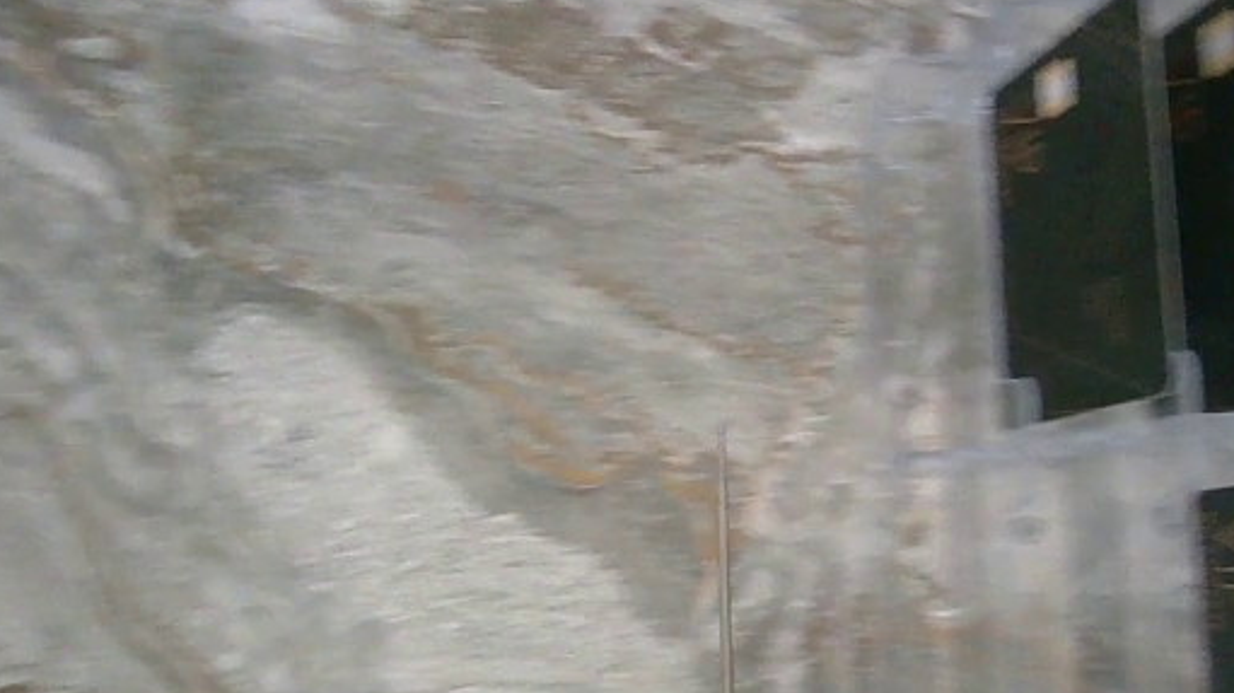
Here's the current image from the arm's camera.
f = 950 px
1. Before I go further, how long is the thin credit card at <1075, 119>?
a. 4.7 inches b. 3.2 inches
b
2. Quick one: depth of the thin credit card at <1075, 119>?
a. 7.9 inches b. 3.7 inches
a
